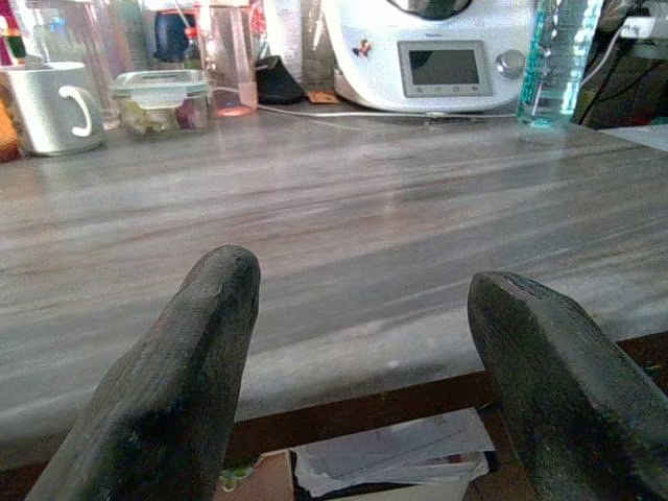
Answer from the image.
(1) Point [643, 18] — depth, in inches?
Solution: About 25.5 in.
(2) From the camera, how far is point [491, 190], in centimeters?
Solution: I'd estimate 36.2 cm.
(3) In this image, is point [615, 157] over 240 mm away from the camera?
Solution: yes
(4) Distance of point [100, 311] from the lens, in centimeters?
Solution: 21.8 cm.
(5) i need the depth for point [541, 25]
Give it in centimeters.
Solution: Roughly 50.8 cm from the viewpoint.
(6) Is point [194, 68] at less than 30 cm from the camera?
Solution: no
